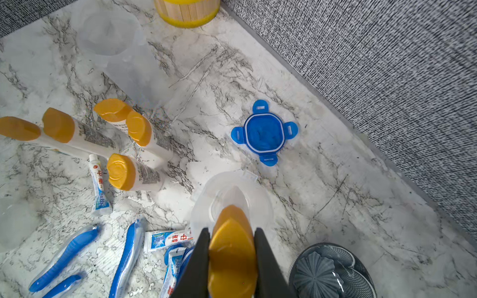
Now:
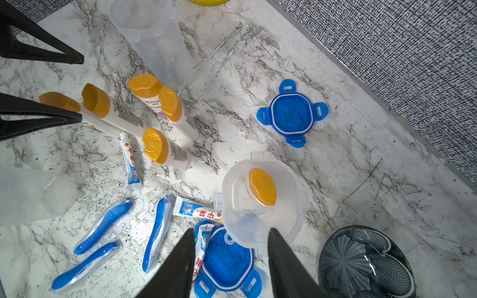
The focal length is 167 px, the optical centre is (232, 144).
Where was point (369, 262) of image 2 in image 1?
[337, 278]
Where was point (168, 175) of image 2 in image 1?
[140, 197]
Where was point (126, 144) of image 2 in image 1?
[95, 166]
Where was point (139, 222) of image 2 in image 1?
[107, 250]
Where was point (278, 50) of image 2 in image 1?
[252, 71]
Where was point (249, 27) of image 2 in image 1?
[224, 50]
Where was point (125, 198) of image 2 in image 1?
[93, 224]
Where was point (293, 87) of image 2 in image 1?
[266, 107]
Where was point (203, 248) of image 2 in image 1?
[174, 274]
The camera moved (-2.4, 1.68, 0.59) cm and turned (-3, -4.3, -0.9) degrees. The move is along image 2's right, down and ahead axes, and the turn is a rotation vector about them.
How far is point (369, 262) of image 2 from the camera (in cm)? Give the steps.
In image 1: (337, 278)
Lens distortion: small, but non-square pixels can throw off triangulation
Estimated depth ≈ 24.4 cm
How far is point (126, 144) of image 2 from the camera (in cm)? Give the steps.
In image 1: (95, 166)
Lens distortion: small
Corrected for the turn = (95, 166) rotated by (3, 4.3, 0.9) degrees = (115, 154)
Shift in x = 115 − 126 = -11 px
Pixels from centre = 115 − 232 = -117 px
Depth = (focal length × move right − pixels from centre × move ahead) / shift = (167 × (-2.4) − (-117) × 0.59) / (-11) = (-400.8 − (-69.03)) / (-11) = -331.77 / (-11) = 30.2 cm
